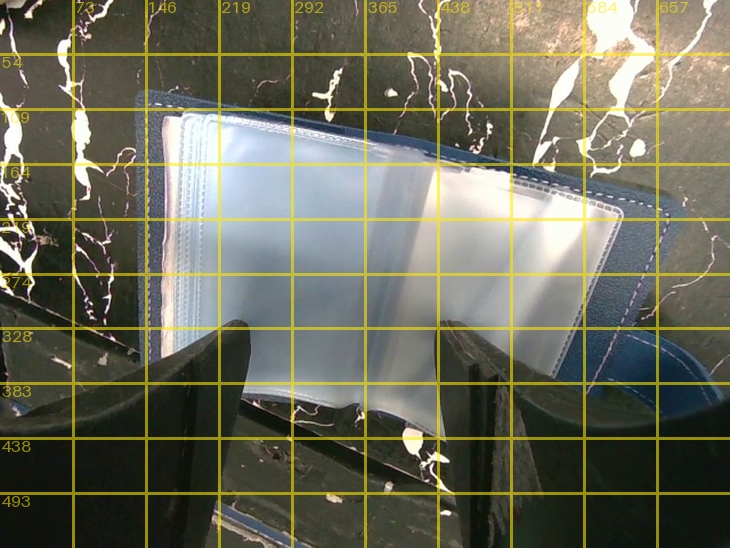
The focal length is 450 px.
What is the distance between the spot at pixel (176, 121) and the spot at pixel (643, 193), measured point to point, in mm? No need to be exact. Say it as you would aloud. one hundred thirty millimetres
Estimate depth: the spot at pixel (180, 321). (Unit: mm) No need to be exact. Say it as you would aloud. one hundred forty-nine millimetres
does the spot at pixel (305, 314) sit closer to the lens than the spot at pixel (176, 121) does no
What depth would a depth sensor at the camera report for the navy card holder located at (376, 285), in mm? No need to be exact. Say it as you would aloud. one hundred forty-six millimetres
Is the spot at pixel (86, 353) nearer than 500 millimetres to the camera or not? yes
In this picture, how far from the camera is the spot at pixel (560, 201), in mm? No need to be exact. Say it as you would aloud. one hundred twenty-three millimetres
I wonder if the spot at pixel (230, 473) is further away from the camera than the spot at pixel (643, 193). yes
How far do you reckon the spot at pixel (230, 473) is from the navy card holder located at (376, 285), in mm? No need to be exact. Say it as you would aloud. one hundred thirty-eight millimetres
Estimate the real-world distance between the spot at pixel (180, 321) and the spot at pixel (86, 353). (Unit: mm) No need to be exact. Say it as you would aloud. one hundred four millimetres
